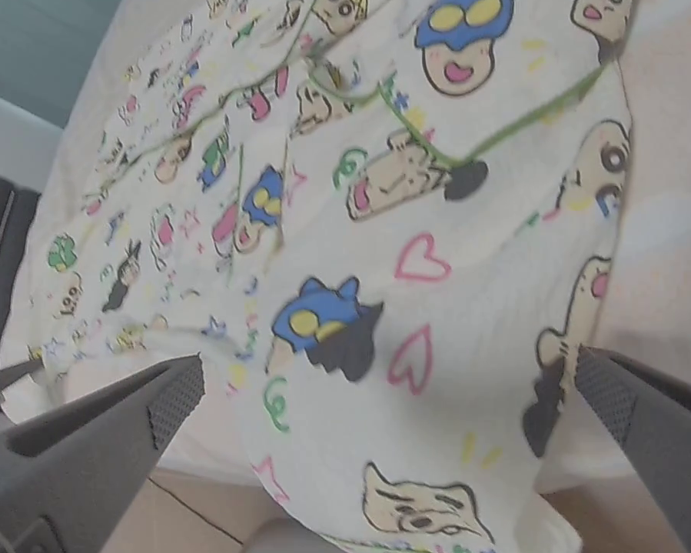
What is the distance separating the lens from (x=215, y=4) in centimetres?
38.1

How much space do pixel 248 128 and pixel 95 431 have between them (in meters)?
0.220

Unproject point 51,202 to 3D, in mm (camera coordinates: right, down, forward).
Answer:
(-585, -111, 690)

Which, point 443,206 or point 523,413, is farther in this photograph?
point 443,206

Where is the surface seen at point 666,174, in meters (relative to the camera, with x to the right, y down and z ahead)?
(0.101, -0.026, 0.100)

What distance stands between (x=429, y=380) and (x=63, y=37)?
2306 mm

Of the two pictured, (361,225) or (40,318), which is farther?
(40,318)

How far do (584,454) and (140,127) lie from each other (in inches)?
20.31

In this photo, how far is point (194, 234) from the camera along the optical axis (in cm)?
26.4

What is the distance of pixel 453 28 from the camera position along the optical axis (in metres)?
0.129

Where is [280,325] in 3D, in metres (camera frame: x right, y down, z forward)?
(-0.029, 0.022, 0.181)

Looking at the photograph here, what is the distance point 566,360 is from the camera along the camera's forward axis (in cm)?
10.6

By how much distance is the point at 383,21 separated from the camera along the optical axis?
20.1 centimetres

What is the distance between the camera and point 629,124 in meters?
0.104

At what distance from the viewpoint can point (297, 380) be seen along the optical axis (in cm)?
16.6

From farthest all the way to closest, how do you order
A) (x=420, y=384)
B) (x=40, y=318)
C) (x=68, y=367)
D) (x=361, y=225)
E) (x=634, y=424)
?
(x=40, y=318), (x=68, y=367), (x=361, y=225), (x=420, y=384), (x=634, y=424)

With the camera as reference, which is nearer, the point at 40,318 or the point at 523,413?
the point at 523,413

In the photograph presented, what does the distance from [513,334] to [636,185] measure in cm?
6.1

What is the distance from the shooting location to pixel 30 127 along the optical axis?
1.960 metres

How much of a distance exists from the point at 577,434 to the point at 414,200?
97 mm

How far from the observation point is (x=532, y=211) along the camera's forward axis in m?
0.118

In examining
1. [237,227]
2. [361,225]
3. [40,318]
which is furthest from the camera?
[40,318]

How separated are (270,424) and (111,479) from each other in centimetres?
10.7
